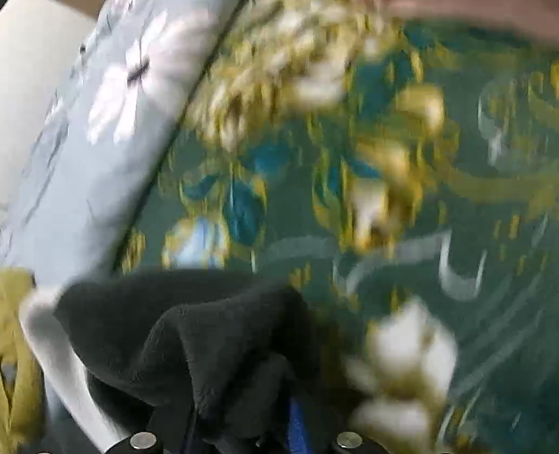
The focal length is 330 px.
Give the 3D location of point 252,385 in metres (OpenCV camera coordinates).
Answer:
(-0.008, 0.050, 0.098)

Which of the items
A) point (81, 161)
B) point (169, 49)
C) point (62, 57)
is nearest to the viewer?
point (169, 49)

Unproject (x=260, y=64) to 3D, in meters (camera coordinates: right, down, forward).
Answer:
(-0.013, -0.152, 0.282)

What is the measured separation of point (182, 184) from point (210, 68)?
144 mm

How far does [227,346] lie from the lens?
0.327ft

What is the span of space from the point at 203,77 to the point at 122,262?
22.0cm

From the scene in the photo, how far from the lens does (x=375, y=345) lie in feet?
0.48

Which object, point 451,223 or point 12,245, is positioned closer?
point 451,223

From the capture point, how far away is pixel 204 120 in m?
0.30

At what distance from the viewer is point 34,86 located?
1.14 meters

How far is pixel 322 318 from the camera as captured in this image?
0.551ft

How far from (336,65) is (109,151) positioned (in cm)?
24.4

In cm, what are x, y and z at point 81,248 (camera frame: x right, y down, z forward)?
(-20.7, 1.5, 30.7)

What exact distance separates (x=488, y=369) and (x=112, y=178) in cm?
34.3

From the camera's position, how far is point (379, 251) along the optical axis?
0.16m

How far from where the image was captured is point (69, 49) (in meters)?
1.21

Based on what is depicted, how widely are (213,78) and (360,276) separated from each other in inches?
10.44

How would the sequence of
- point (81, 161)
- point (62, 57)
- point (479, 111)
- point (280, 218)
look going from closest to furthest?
point (479, 111) → point (280, 218) → point (81, 161) → point (62, 57)

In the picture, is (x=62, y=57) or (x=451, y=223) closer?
(x=451, y=223)

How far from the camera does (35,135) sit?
47.90 inches

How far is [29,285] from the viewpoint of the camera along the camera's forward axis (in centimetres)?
38.6

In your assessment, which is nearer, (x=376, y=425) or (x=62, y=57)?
(x=376, y=425)

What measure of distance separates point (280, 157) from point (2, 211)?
1601mm
